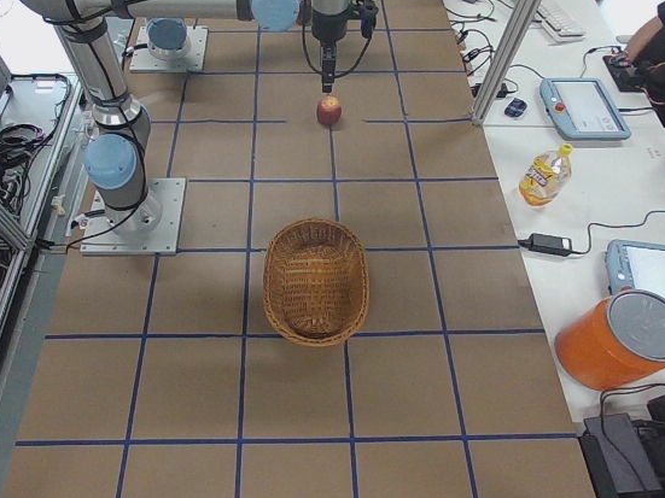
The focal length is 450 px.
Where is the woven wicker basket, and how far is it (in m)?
(316, 286), 1.106 m
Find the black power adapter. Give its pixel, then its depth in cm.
(555, 245), 125.4 cm
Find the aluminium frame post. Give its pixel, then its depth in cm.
(517, 33), 113.8 cm
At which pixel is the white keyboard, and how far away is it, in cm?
(561, 31), 171.7 cm
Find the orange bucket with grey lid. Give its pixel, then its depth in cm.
(617, 340), 92.0 cm
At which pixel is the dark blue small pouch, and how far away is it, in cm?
(514, 110), 152.0 cm
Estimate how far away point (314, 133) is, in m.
1.402
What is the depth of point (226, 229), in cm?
121.7
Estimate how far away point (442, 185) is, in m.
1.287
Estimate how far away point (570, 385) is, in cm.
107.3
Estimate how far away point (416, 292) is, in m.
1.118
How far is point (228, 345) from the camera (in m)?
1.054
